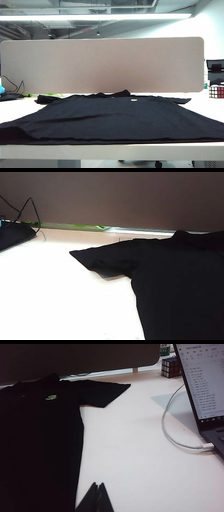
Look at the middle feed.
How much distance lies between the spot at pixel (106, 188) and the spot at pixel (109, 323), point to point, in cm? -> 44.1
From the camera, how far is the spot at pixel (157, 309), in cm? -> 39.5
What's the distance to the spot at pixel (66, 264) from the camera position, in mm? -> 553
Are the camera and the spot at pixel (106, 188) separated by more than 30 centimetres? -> Yes.
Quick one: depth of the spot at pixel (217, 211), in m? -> 0.723
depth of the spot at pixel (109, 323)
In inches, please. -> 14.8
